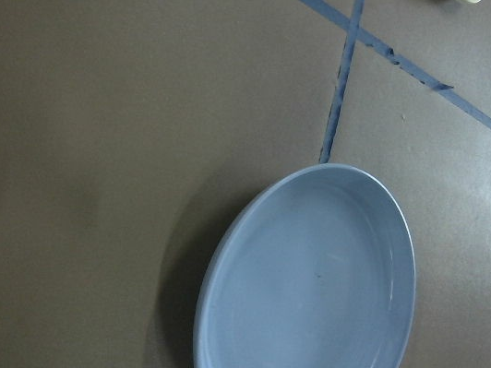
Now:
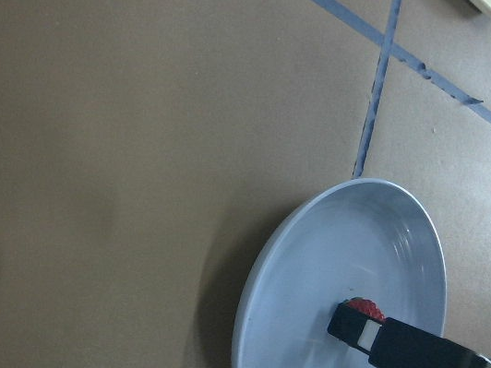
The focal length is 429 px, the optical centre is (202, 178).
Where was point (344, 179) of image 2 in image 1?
[309, 165]
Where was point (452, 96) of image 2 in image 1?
[422, 82]
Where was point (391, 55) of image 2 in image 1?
[358, 40]
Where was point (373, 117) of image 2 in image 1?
[339, 103]
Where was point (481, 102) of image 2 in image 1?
[451, 88]
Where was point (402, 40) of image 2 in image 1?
[369, 24]
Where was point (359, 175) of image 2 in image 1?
[326, 161]
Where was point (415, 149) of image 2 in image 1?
[384, 135]
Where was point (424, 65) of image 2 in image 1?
[392, 51]
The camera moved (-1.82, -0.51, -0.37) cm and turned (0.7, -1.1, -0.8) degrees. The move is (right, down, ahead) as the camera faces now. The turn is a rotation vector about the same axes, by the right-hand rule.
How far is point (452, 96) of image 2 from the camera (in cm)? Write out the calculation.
In image 1: (422, 82)
Lens distortion: small
With the camera's turn undone = (422, 82) rotated by (-0.7, 1.1, 0.8) degrees = (433, 90)
Disparity in x = 433 − 452 = -19 px
Pixels from centre = 433 − 202 = 231 px
Depth = (focal length × move right − pixels from centre × move ahead) / disparity = (429 × (-1.82) − 231 × (-0.37)) / (-19) = (-780.78 − (-85.47)) / (-19) = -695.31 / (-19) = 36.6 cm
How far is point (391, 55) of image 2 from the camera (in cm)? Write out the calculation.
In image 1: (358, 40)
Lens distortion: small
With the camera's turn undone = (358, 40) rotated by (-0.7, 1.1, 0.8) degrees = (369, 47)
Disparity in x = 369 − 391 = -22 px
Pixels from centre = 369 − 202 = 167 px
Depth = (focal length × move right − pixels from centre × move ahead) / disparity = (429 × (-1.82) − 167 × (-0.37)) / (-22) = (-780.78 − (-61.79)) / (-22) = -718.99 / (-22) = 32.7 cm
